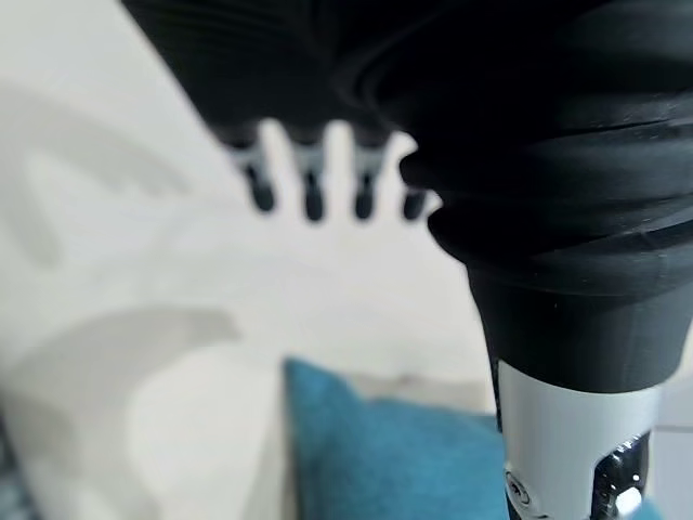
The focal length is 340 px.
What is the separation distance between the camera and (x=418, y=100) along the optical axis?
6.0cm

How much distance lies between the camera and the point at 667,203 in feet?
0.182

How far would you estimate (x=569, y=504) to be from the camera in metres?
0.091

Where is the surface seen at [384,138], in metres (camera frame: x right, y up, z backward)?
(0.010, 0.044, -0.106)

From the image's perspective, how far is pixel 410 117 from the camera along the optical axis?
0.210ft

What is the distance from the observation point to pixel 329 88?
85 millimetres

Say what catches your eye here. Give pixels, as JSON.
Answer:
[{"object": "cushion", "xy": [380, 451]}]

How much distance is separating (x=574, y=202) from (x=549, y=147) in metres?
0.010

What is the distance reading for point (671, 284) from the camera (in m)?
0.062

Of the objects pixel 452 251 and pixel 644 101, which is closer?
pixel 644 101

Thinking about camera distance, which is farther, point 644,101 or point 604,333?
point 604,333

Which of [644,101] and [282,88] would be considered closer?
[644,101]

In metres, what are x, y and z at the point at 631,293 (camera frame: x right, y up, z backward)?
(0.050, -0.002, -0.062)

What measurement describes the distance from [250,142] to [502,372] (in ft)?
0.335

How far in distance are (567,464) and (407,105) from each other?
9.3 cm

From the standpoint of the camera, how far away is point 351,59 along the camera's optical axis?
6.1 cm

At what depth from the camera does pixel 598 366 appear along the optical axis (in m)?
0.072
